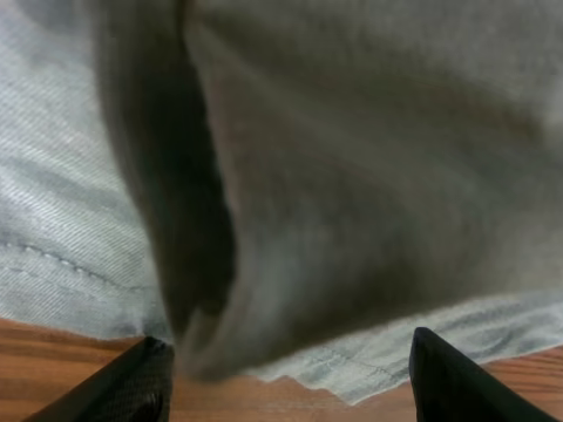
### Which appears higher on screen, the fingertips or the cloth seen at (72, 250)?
In the camera image, the cloth seen at (72, 250) appears higher than the fingertips.

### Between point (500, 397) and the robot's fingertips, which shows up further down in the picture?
In the picture, point (500, 397) appears further down.

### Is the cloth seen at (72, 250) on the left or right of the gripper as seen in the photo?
Left, I think.

